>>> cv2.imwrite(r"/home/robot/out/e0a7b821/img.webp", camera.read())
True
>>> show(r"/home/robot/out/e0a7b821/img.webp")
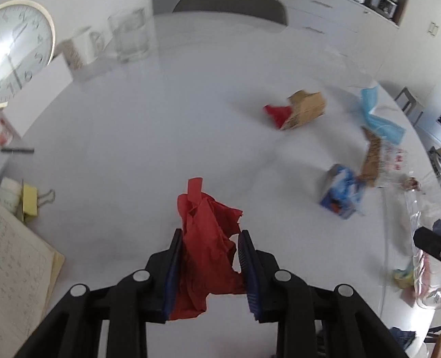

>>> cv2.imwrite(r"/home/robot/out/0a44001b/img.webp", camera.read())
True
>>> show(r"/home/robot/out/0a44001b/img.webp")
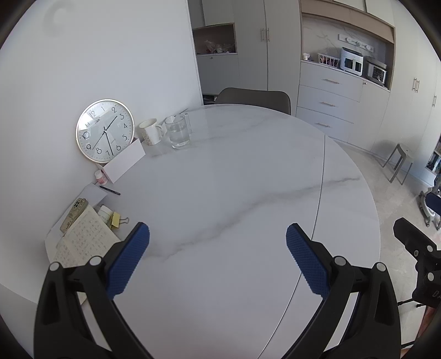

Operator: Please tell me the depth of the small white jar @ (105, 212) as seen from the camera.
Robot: 435 mm
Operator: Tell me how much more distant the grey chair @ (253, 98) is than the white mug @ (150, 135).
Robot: 200 mm
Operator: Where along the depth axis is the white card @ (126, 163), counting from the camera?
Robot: 598 mm
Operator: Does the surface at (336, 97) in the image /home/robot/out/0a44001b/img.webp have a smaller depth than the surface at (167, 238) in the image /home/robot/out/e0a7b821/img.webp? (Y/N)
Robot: N
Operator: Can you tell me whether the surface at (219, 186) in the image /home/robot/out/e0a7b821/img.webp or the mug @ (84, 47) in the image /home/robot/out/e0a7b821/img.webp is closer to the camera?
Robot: the surface at (219, 186) in the image /home/robot/out/e0a7b821/img.webp
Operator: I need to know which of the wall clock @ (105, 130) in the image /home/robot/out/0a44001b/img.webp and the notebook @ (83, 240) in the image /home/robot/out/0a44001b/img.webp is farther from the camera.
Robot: the wall clock
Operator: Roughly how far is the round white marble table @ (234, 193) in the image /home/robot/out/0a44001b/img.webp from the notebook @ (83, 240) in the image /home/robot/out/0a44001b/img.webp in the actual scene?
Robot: 481 mm
